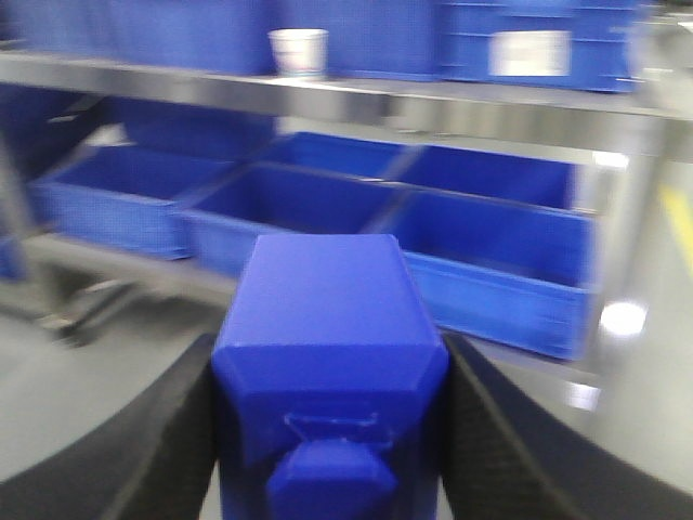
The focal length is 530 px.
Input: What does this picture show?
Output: A smooth blue object with angled faces is at the front between two dark gripper fingers, with a metal rack of blue bins blurred behind it.
Input: delta depth pixel column 41, row 378 vs pixel column 650, row 453, in centimeters? Return JSON.
Output: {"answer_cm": 30}
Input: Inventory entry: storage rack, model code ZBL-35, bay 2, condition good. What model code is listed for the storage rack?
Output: The storage rack's model code is ZBL-35.
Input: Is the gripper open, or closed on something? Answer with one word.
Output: Closed
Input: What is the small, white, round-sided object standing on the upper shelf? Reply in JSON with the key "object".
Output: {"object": "cup"}
